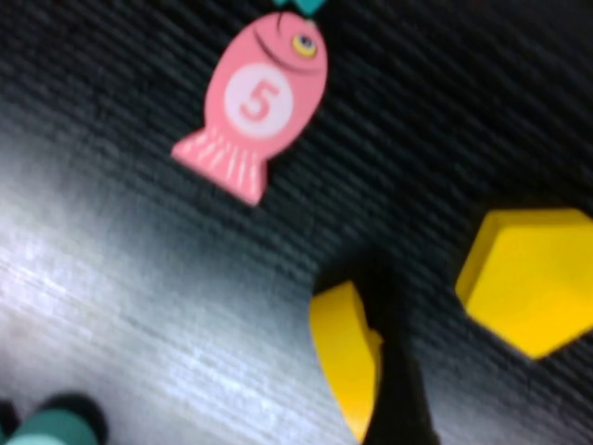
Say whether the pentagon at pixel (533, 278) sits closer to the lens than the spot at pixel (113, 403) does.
Yes
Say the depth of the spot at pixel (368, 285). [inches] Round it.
Approximately 6 inches
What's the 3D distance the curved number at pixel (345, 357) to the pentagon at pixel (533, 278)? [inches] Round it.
Approximately 2 inches
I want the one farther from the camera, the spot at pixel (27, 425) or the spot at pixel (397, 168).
The spot at pixel (27, 425)
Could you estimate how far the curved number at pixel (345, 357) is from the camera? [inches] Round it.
Approximately 5 inches
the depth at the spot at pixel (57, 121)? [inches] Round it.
Approximately 6 inches
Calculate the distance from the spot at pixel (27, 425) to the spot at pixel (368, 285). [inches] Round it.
Approximately 4 inches
